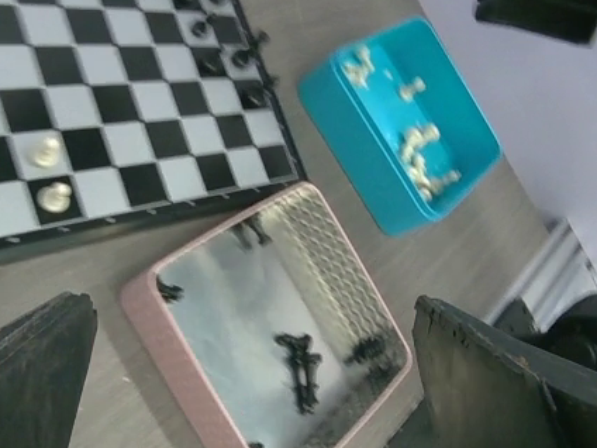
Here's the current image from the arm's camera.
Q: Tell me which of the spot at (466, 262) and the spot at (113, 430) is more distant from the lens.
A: The spot at (466, 262).
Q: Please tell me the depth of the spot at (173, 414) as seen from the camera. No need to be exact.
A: 364 mm.
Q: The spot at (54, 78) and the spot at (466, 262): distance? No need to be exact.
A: 460 mm.
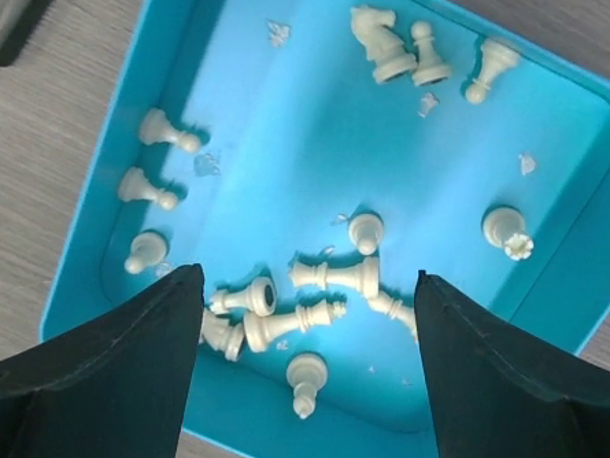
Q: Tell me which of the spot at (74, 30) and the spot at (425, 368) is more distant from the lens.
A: The spot at (74, 30).
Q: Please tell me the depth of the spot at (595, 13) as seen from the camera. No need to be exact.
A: 204 mm.
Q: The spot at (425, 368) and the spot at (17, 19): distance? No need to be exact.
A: 201 mm.
